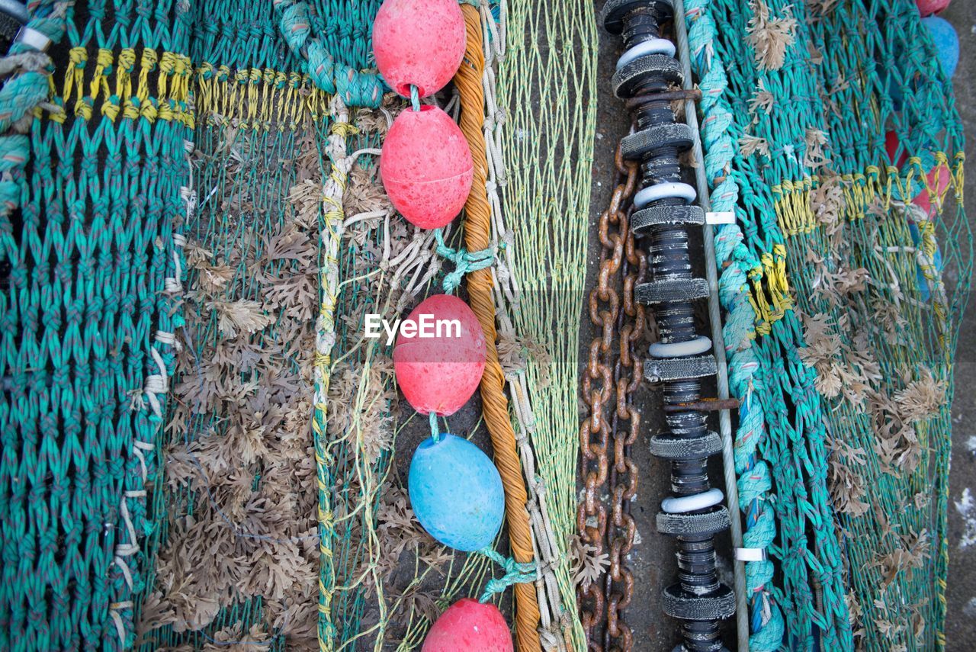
Going straight from the white rubber ring seen at (692, 502) to the buoy attached to rope seen at (456, 492) covers 0.4 meters.
Between the black rubber roller disc seen at (679, 368) and the pink buoy float seen at (427, 167), the distance is 0.5 meters.
The image puts the buoy attached to rope seen at (456, 492) at a depth of 1.1 meters.
A string stretched from the surface at (710, 3) to the surface at (367, 440) would measure 1.0 meters.
The distance from the surface at (595, 483) to the surface at (711, 102) is 0.7 meters.
